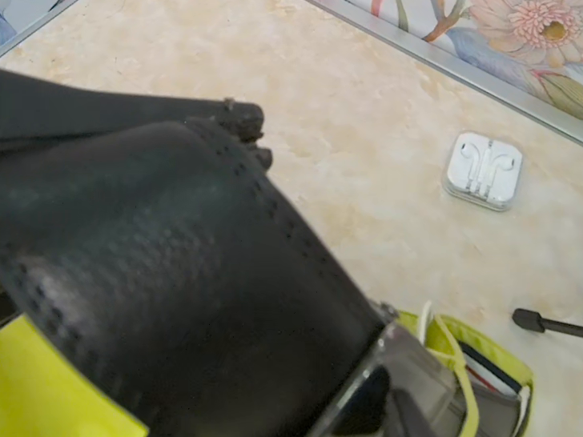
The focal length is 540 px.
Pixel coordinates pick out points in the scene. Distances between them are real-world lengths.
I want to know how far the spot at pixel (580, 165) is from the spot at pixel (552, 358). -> 0.17 m.
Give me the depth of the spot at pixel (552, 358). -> 0.41 m.
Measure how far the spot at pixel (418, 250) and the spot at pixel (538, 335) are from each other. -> 0.10 m.
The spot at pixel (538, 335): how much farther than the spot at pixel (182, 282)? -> 0.34 m.
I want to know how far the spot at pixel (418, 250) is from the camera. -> 0.46 m.
